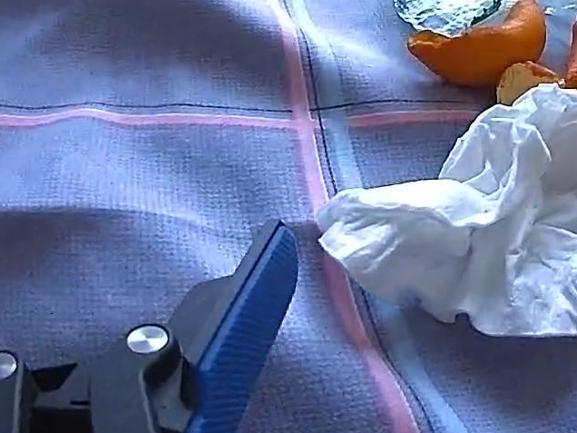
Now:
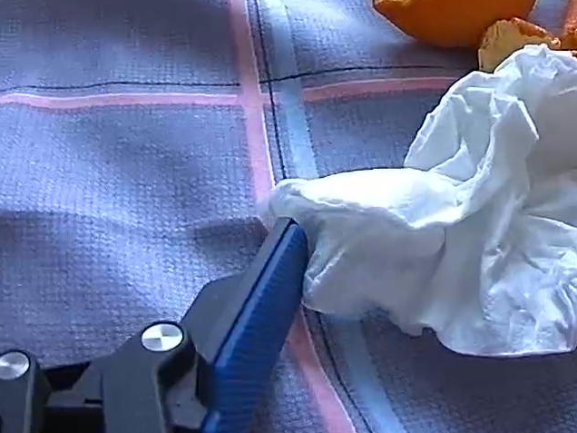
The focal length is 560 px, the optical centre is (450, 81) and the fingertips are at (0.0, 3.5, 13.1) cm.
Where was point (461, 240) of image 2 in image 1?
[485, 244]
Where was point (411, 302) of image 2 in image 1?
[447, 292]
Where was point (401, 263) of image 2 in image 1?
[437, 259]
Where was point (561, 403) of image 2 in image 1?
[571, 380]
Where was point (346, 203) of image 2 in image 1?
[399, 205]
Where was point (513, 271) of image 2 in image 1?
[530, 269]
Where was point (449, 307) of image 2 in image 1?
[480, 296]
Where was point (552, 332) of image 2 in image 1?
[564, 318]
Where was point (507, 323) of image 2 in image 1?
[528, 309]
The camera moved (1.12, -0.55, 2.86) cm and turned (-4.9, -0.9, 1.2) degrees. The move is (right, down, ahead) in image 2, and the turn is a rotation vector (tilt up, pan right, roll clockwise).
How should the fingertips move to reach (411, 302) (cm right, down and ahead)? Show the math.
Same point in image 1: (447, 292)
Lens distortion: significant, but it mostly cancels in the depth
With the camera's turn undone = (447, 292) rotated by (4.9, 0.9, -1.2) degrees = (460, 239)
Disparity in y = 239 - 302 = -63 px
Pixels from centre = 239 - 81 = 158 px
Depth = (focal length * move down - pixels from centre * move ahead) / disparity = (560 * (-0.55) - 158 * 2.86) / (-63) = (-308 - 451.88) / (-63) = -759.88 / (-63) = 12.1 cm
Right of the camera ≈ -0.9 cm
Down from the camera ≈ 5.1 cm
Offset = (right, down, depth) - fingertips = (-0.9, 5.1, 12.1) - (0.0, 3.5, 13.1) = (-0.9, 1.6, -1.0) cm
If I closed now, would that point be between the fingertips? maybe
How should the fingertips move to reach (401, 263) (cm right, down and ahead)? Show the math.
Same point in image 1: (437, 259)
Lens distortion: small
With the camera's turn undone = (437, 259) rotated by (4.9, 0.9, -1.2) degrees = (449, 208)
Disparity in y = 208 - 263 = -55 px
Pixels from centre = 208 - 81 = 127 px
Depth = (focal length * move down - pixels from centre * move ahead) / disparity = (560 * (-0.55) - 127 * 2.86) / (-55) = (-308 - 363.22) / (-55) = -671.22 / (-55) = 12.2 cm
Right of the camera = (x - centre x) * depth / focal length = (401 - 450) * 12.2 / 560 = -1.1 cm
Down from the camera = (y - centre y) * depth / focal length = (263 - 81) * 12.2 / 560 = 4.0 cm
Offset = (right, down, depth) - fingertips = (-1.1, 4.0, 12.2) - (0.0, 3.5, 13.1) = (-1.1, 0.5, -0.9) cm
If I closed now, would that point be between the fingertips? yes
